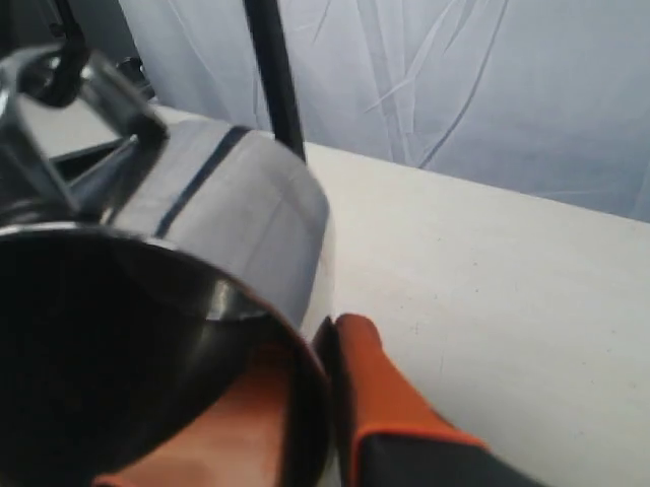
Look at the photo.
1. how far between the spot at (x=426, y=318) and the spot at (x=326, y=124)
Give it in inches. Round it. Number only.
16
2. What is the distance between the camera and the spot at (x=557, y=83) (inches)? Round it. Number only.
20
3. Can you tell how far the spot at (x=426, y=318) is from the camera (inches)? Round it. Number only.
16
